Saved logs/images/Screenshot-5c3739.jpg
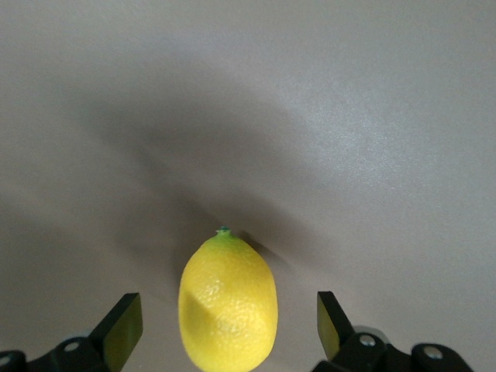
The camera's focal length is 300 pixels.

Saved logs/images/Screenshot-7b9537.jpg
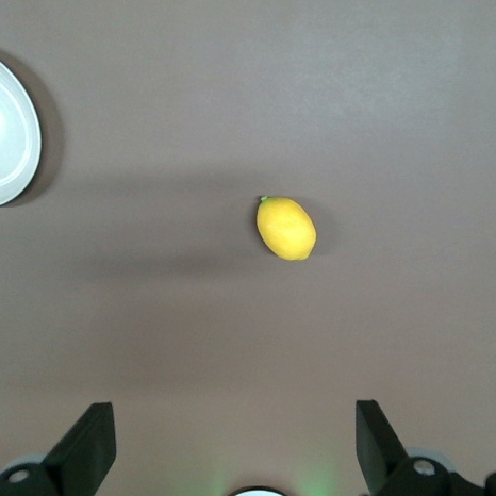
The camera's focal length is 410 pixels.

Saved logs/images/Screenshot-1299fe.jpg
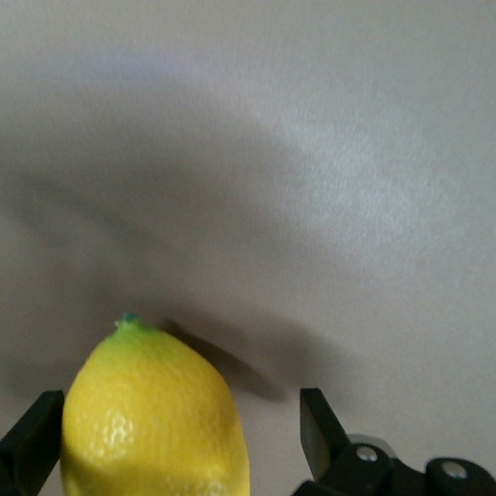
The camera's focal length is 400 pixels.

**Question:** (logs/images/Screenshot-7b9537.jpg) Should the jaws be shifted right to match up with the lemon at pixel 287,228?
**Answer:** yes

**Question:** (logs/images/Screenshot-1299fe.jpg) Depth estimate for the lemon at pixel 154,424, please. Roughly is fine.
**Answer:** approx. 11 centimeters

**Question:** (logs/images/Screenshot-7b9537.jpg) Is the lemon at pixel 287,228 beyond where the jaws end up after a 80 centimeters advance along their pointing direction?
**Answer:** no

